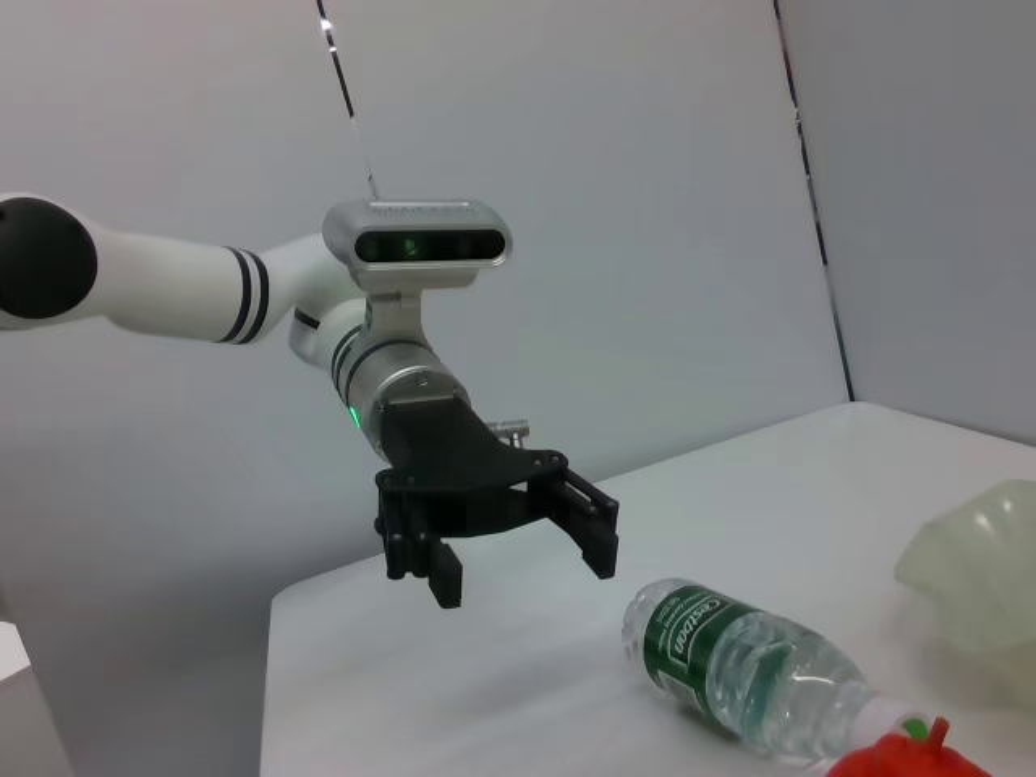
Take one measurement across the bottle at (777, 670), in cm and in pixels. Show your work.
Physical size ~ 6.0 cm
Endpoints: (739, 735), (803, 627)
Size in the image = sqrt((803 - 739)**2 + (735 - 627)**2) = 126 px
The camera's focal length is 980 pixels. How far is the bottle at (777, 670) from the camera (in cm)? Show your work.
Distance = focal length * physical size / size in the image = 980 * 6.0 / 126 = 46.7 cm
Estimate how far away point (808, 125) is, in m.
0.925
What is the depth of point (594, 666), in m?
0.603
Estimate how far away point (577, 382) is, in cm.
94.8
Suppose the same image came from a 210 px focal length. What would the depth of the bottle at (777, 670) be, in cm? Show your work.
Distance = focal length * physical size / size in the image = 210 * 6.0 / 126 = 10.0 cm
